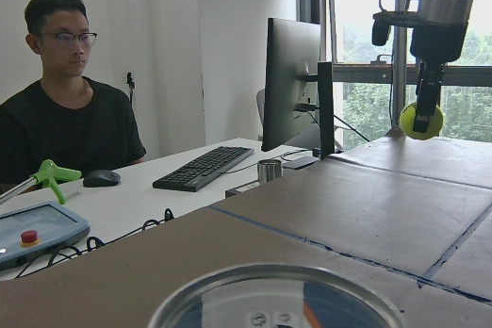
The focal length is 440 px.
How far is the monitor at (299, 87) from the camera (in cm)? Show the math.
Physical size ≈ 31.7 cm
Edges: (298, 134), (302, 23)
Size in pixels = √((302 - 298)² + (134 - 23)²) = 111 px
Distance from the camera = focal length × physical size / size in pixels = 440 × 31.7 / 111 = 125.7 cm
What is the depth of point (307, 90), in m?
1.328
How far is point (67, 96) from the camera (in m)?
1.447
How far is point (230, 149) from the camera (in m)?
1.610
